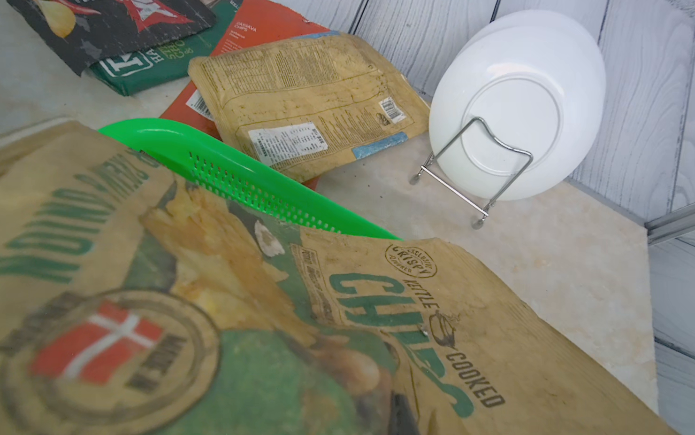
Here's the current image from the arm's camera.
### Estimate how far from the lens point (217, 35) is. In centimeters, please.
About 47.2 cm from the camera.

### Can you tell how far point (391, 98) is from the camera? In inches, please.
18.5 in, roughly.

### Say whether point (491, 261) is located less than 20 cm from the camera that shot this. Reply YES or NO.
NO.

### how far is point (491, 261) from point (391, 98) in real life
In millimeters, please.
Close to 267 mm.

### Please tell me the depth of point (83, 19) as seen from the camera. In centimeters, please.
Approximately 39.5 cm.

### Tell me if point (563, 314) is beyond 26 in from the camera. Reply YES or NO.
NO.

